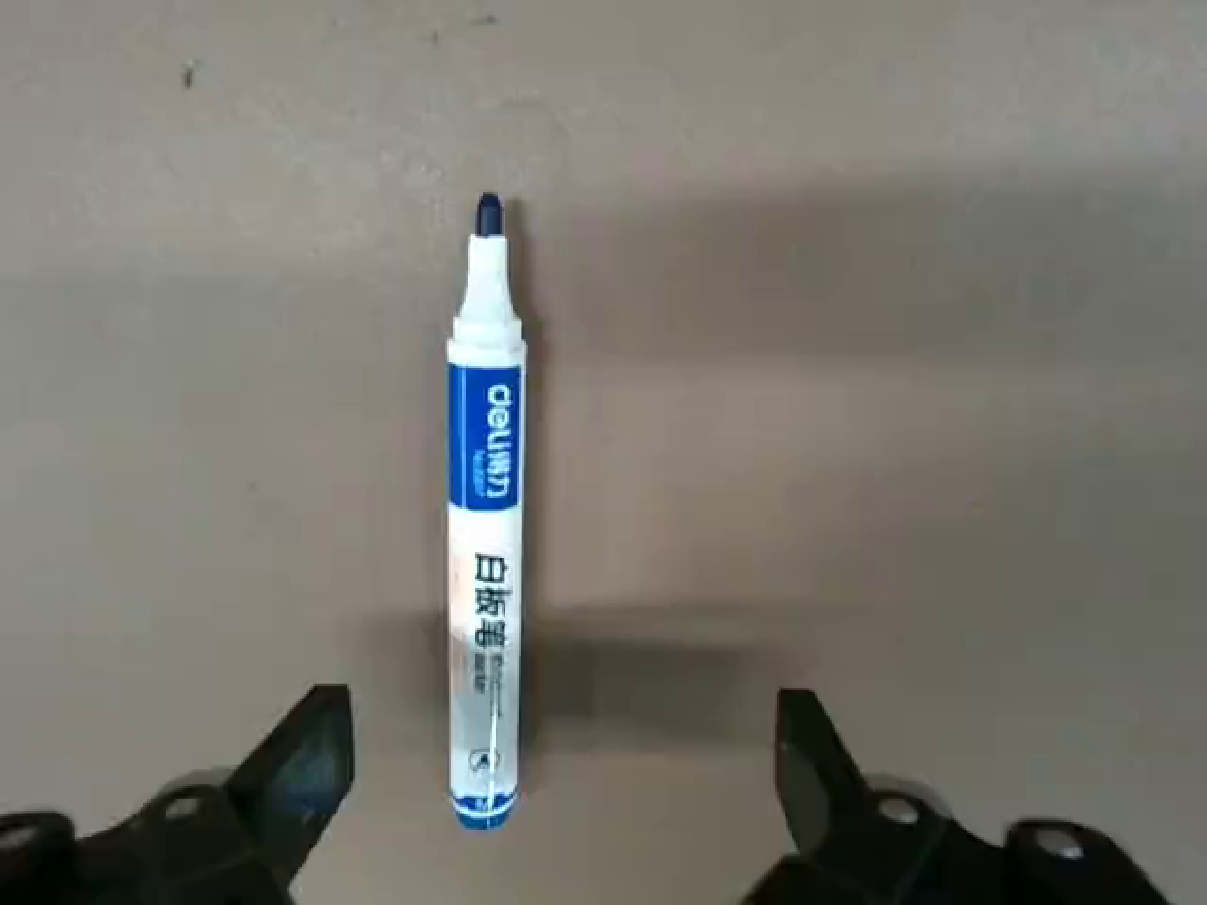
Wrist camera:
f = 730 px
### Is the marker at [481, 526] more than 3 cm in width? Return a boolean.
False

